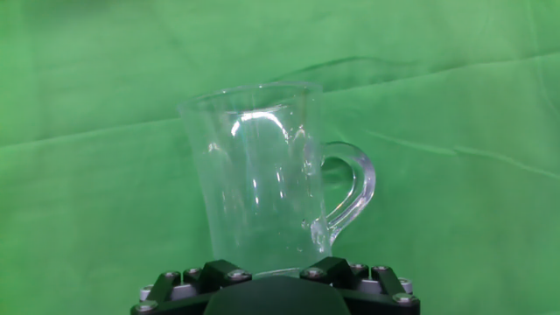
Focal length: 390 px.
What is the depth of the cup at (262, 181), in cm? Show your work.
Actual size ≈ 12.1 cm
Edges: (204, 196), (366, 156)
Size in pixels = sqrt((366 - 204)^2 + (196 - 156)^2) = 167 px
Depth = focal length * actual size / size in pixels = 390 * 12.1 / 167 = 28.3 cm
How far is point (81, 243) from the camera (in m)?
0.29
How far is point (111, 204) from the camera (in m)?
0.29
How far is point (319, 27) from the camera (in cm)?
28.9
